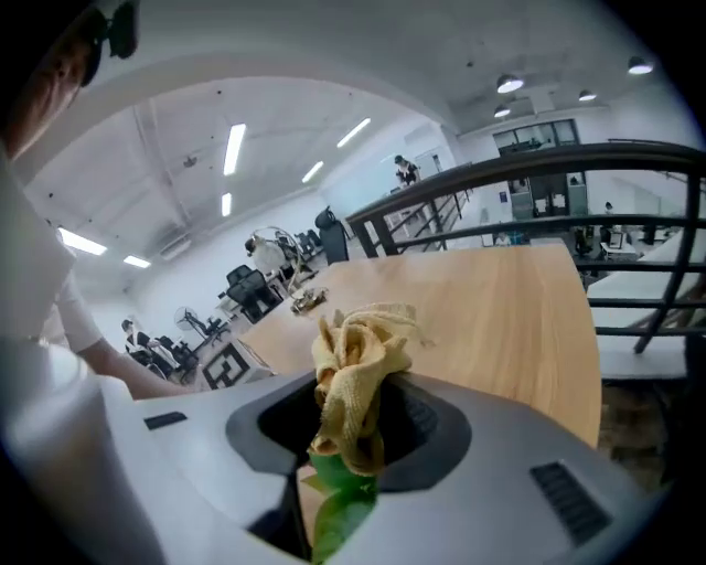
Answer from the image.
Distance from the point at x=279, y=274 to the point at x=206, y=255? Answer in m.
Approx. 3.69 m.
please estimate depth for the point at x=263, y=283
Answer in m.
Approx. 2.20 m.
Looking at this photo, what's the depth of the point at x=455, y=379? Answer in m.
Approx. 0.22 m.
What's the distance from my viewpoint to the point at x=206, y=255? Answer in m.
Approx. 4.15 m.
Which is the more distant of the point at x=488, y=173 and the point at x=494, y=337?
The point at x=488, y=173.
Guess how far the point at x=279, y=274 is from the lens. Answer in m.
Approx. 2.62 m.
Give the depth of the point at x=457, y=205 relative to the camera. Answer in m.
Approx. 2.44 m.
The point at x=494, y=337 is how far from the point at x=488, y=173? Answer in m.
Approx. 0.50 m.
